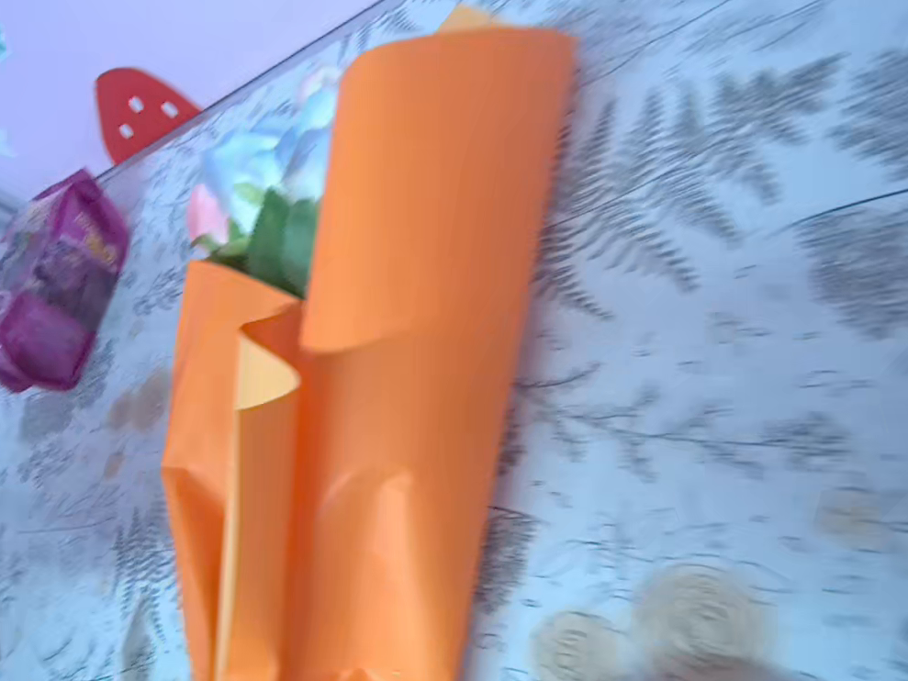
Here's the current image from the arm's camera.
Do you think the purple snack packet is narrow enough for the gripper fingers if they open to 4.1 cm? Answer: no
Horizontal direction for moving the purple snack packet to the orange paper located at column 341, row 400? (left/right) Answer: right
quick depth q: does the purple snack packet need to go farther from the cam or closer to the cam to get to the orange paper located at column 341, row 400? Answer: closer
